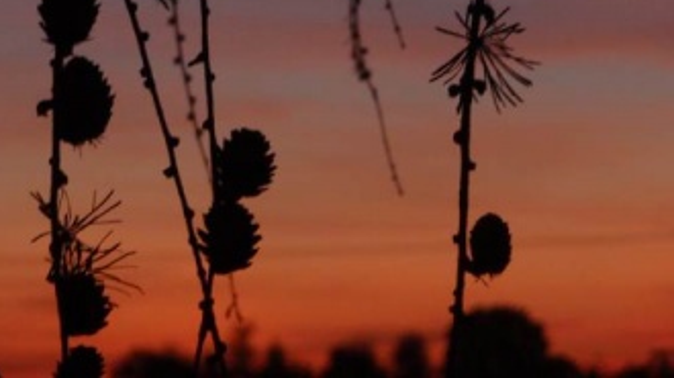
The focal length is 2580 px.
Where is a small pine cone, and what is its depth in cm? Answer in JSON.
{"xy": [82, 103], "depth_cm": 86.2}
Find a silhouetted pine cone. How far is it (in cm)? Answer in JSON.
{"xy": [68, 7], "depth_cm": 86.2}
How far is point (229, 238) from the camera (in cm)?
88.3
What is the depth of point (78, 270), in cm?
91.3
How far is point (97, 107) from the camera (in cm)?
86.7
